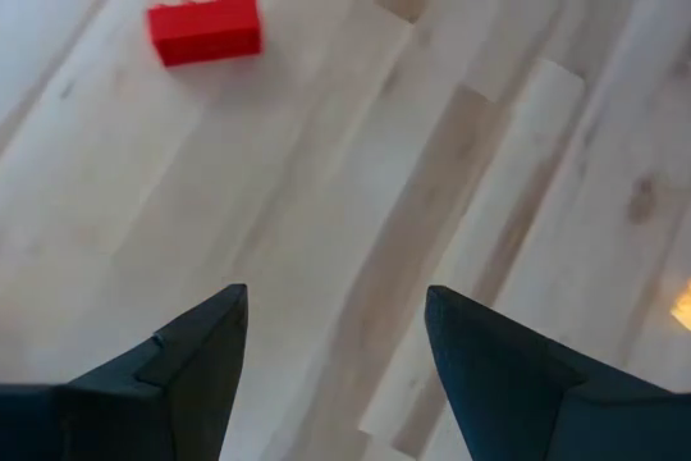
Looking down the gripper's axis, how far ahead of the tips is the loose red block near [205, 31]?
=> 15.9 cm
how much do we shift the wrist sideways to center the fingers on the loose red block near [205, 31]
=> Left by 6.7 cm
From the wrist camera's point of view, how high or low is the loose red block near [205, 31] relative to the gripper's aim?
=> Up by 8.3 cm
